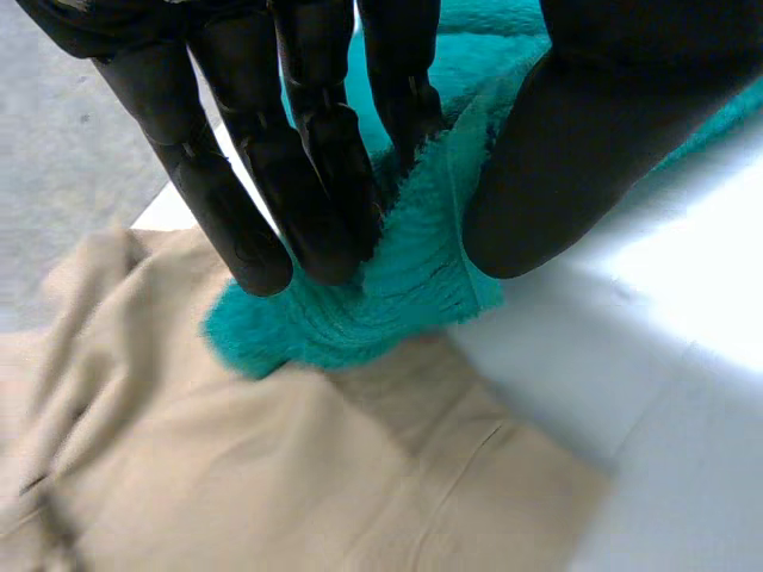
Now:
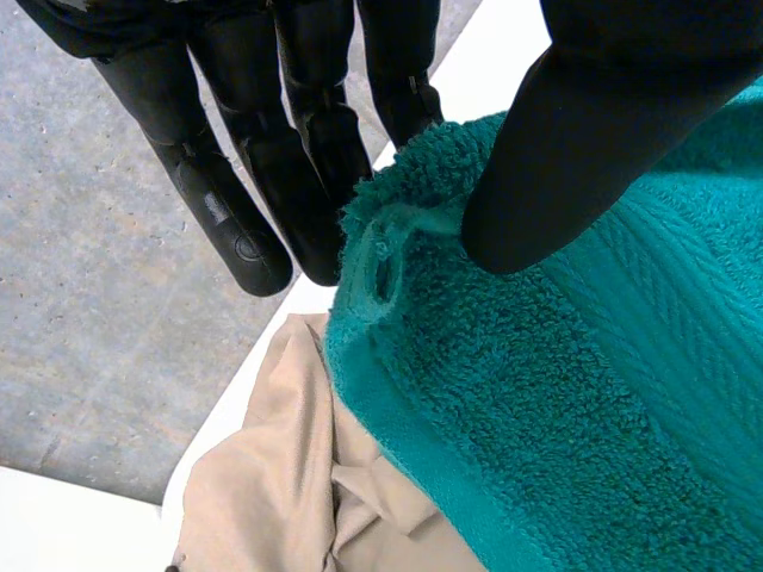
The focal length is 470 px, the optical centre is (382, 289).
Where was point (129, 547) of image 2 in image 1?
out of view
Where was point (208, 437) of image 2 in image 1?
hidden
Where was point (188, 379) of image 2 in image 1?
[5, 298]
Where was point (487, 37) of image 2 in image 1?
out of view
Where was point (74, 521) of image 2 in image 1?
out of view
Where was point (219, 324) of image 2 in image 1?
[50, 238]
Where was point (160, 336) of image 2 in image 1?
out of view
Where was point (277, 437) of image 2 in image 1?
[30, 347]
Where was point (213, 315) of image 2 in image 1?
[42, 225]
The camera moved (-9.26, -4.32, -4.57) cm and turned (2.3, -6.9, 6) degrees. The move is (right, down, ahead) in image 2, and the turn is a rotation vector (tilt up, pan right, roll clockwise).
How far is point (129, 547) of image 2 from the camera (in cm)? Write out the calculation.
Match in image 1: out of view, so can't triangulate
Estimated depth: about 50.0 cm
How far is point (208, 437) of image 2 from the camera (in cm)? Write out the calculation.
Match in image 1: hidden, so can't triangulate
Estimated depth: about 58.2 cm
